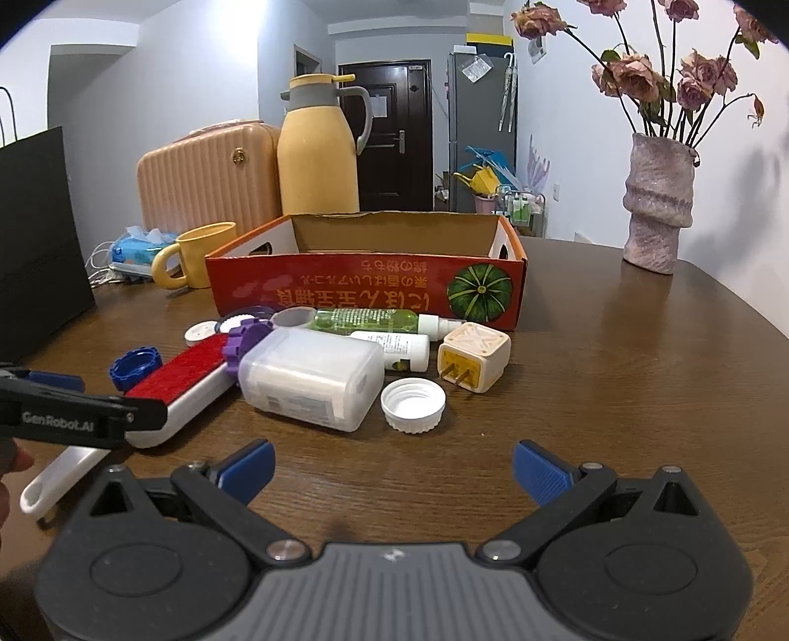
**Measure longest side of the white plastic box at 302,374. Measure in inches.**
3.8 inches

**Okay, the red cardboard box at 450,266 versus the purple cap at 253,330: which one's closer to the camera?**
the purple cap

